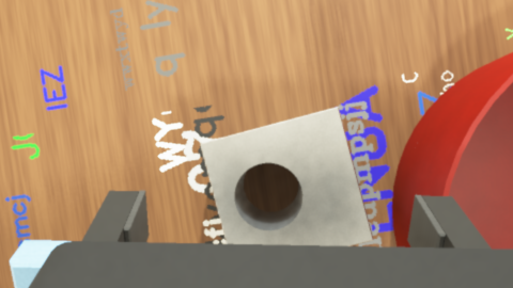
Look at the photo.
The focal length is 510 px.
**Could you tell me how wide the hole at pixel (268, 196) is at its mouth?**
3.1 cm

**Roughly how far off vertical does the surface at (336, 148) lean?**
90°

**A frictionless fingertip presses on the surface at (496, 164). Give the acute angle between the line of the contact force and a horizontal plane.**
90°

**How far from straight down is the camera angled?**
3°

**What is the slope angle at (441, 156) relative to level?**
90°

